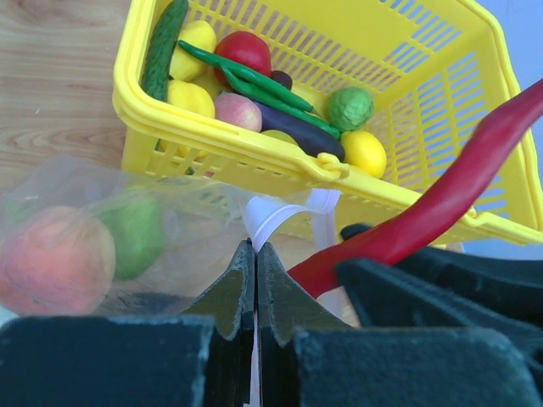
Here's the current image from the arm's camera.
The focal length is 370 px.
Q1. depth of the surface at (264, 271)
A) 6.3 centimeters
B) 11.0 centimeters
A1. B

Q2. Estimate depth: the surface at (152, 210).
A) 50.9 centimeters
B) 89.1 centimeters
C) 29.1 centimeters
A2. C

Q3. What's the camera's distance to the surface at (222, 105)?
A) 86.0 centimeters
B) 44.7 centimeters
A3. B

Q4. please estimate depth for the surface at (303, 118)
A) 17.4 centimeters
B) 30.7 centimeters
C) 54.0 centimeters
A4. C

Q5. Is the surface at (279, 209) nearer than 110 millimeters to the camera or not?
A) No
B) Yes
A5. A

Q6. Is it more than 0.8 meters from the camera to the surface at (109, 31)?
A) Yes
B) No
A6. B

